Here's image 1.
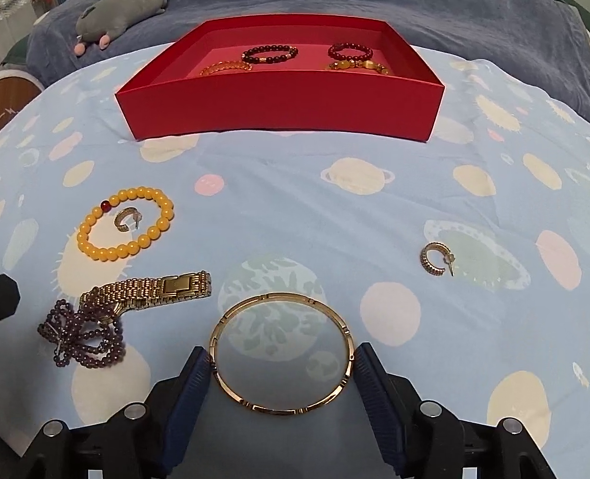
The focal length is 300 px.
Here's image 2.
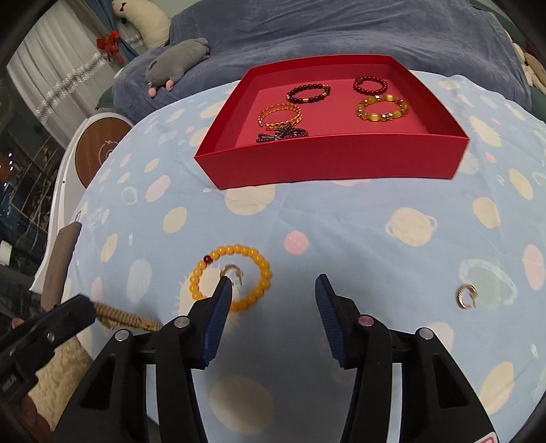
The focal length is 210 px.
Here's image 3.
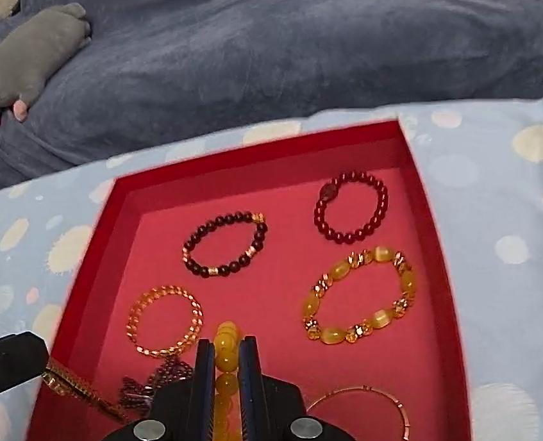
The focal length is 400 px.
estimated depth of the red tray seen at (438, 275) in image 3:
203 millimetres.
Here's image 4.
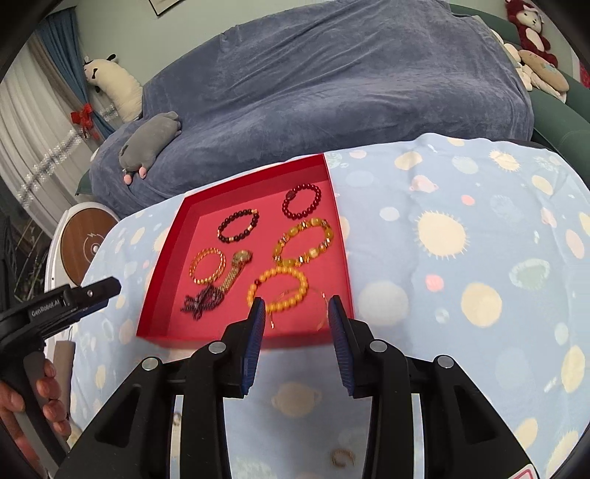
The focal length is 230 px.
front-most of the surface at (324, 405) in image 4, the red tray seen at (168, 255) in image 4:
The surface at (324, 405) in image 4.
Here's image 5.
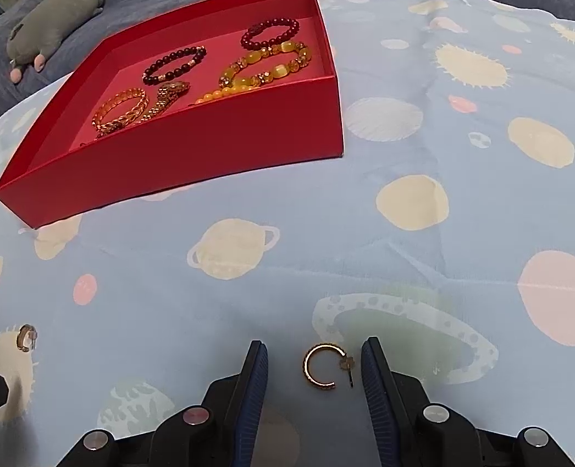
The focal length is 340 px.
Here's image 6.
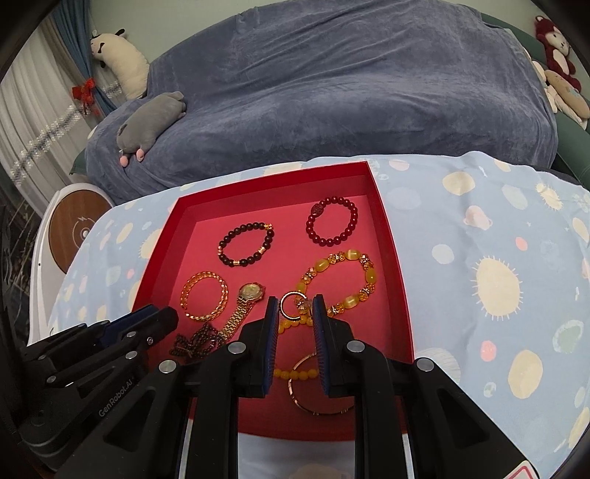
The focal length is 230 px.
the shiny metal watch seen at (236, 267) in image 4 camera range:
277 millimetres.
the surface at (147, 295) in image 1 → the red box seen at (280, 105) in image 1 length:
150 millimetres.
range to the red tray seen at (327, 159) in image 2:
158 millimetres.
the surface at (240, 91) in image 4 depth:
942 millimetres.
